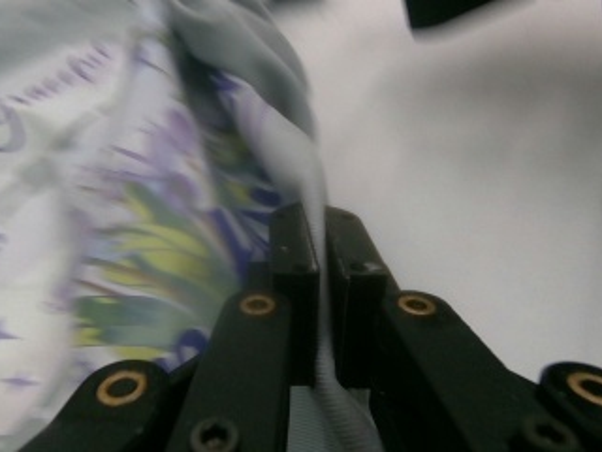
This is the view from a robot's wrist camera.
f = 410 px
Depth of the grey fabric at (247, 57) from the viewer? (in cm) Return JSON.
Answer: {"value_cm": 17.0}
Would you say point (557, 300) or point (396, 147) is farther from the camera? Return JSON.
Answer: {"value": "point (396, 147)"}
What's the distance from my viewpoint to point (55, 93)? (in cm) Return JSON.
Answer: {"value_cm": 21.4}
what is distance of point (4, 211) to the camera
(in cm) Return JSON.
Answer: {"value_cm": 16.2}
